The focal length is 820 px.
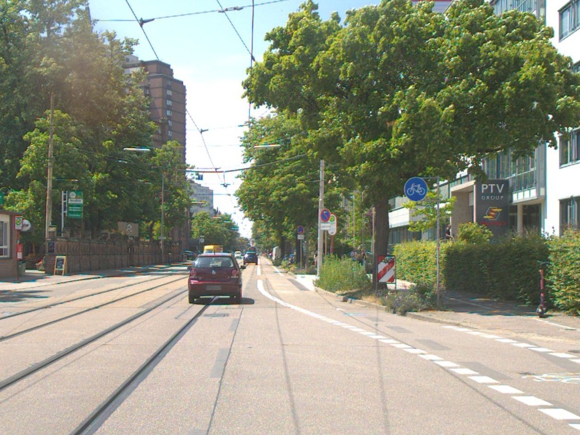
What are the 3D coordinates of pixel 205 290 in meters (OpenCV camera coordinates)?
(-2.46, 2.03, 23.62)

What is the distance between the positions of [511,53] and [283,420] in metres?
16.6

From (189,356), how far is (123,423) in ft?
16.2

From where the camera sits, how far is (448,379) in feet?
33.1

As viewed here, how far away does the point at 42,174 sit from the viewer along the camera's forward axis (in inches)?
2205

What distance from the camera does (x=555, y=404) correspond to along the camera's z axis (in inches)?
334

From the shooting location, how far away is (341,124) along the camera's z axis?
23.4 m

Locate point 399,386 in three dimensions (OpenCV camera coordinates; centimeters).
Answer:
(124, 184, 940)

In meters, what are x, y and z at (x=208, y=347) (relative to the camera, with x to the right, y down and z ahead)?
(-1.34, 2.04, 13.40)

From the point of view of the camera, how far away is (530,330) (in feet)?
54.3

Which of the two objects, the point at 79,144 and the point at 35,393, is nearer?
the point at 35,393

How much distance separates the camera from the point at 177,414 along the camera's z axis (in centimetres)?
771

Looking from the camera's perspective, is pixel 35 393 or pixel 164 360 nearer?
pixel 35 393

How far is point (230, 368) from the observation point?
35.3 ft

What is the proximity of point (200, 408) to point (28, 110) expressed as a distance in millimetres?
56077

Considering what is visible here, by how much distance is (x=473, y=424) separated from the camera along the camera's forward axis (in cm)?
746

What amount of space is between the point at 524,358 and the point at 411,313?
8630 mm

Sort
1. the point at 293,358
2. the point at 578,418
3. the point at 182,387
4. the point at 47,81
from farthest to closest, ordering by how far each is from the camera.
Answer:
1. the point at 47,81
2. the point at 293,358
3. the point at 182,387
4. the point at 578,418

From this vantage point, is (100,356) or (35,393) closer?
(35,393)

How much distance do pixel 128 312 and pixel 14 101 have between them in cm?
4372

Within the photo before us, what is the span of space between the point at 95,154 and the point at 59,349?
51264 millimetres

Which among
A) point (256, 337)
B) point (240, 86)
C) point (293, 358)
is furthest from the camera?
point (240, 86)

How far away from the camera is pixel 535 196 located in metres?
45.4
